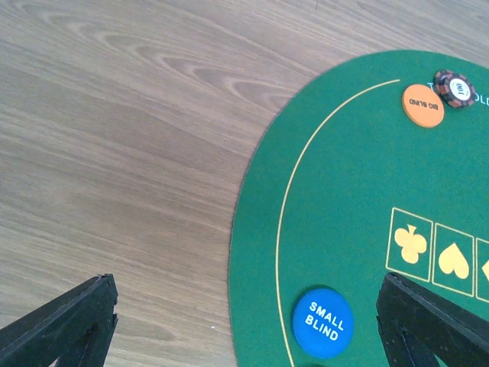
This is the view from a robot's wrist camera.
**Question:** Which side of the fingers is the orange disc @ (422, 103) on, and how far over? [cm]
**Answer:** Roughly 18.4 cm to the right.

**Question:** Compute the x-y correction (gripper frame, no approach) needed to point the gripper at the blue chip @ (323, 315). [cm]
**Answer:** Move 5.9 cm to the right and 10.9 cm down.

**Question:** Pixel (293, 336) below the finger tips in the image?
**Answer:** Yes.

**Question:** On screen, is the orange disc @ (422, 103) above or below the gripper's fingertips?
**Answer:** The orange disc @ (422, 103) appears above the gripper's fingertips in the photo.

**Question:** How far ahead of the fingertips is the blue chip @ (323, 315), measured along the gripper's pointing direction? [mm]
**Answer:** 87 mm.

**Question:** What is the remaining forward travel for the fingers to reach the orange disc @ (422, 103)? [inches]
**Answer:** Something like 9.6 in.

